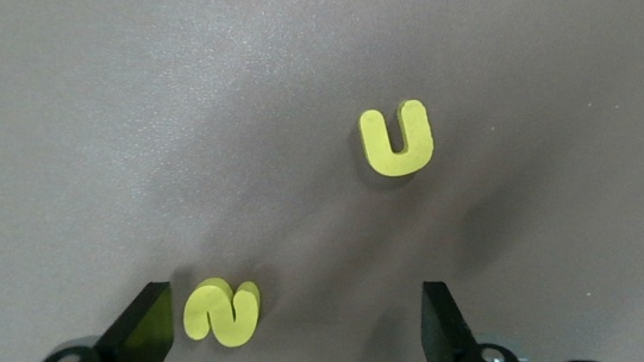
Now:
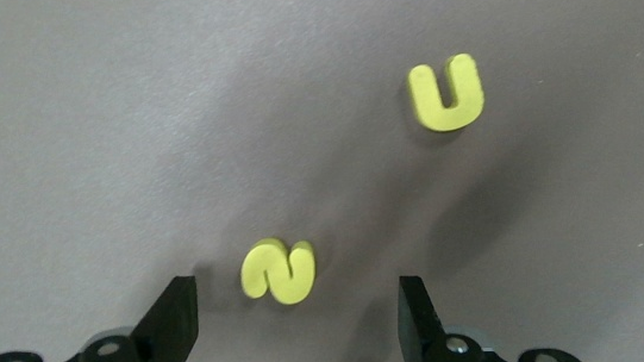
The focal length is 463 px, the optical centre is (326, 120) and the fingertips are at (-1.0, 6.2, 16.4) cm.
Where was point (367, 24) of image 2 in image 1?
[321, 66]
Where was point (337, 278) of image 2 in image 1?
[285, 317]
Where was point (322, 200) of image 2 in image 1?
[270, 240]
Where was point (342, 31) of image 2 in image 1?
[295, 72]
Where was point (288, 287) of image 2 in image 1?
[231, 330]
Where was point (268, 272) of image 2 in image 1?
[210, 314]
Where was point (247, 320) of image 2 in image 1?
[190, 361]
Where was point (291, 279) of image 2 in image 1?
[234, 321]
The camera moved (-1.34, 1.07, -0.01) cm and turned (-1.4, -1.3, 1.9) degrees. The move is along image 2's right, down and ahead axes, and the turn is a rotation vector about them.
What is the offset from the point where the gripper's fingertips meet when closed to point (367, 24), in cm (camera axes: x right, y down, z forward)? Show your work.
In image 1: (321, 66)
Lens distortion: small
Without the rotation = (321, 66) rotated by (1.4, 1.3, -1.9) degrees = (330, 55)
Disparity in x = 330 - 367 = -37 px
Pixels from centre = 330 - 326 = 4 px
Depth = (focal length · move right - pixels from centre · move ahead) / disparity = (463 · (-1.34) - 4 · (-0.01)) / (-37) = (-620.42 - (-0.04)) / (-37) = -620.38 / (-37) = 16.8 cm
Right of the camera = (x - centre x) · depth / focal length = (367 - 326) · 16.8 / 463 = 1.5 cm
Down from the camera = (y - centre y) · depth / focal length = (24 - 120) · 16.8 / 463 = -3.5 cm
Offset = (right, down, depth) - fingertips = (1.5, -3.5, 16.8) - (-1.0, 6.2, 16.4) = (2.5, -9.7, 0.4) cm
Between the fingers? no
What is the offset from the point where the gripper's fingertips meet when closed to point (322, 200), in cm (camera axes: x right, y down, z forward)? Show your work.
In image 1: (270, 240)
Lens distortion: small
Without the rotation = (270, 240) rotated by (1.4, 1.3, -1.9) degrees = (285, 229)
Disparity in x = 285 - 322 = -37 px
Pixels from centre = 285 - 326 = -41 px
Depth = (focal length · move right - pixels from centre · move ahead) / disparity = (463 · (-1.34) - (-41) · (-0.01)) / (-37) = (-620.42 - 0.41) / (-37) = -620.83 / (-37) = 16.8 cm
Right of the camera = (x - centre x) · depth / focal length = (322 - 326) · 16.8 / 463 = -0.1 cm
Down from the camera = (y - centre y) · depth / focal length = (200 - 120) · 16.8 / 463 = 2.9 cm
Offset = (right, down, depth) - fingertips = (-0.1, 2.9, 16.8) - (-1.0, 6.2, 16.4) = (0.9, -3.3, 0.4) cm
Between the fingers? no
